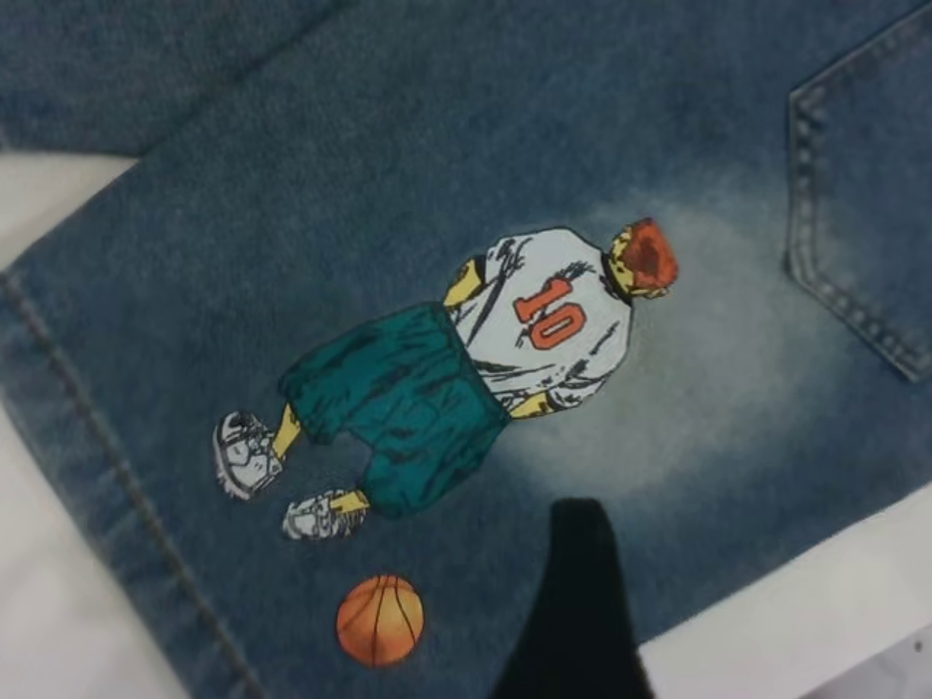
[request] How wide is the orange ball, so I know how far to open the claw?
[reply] 26 mm
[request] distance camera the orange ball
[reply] 264 mm
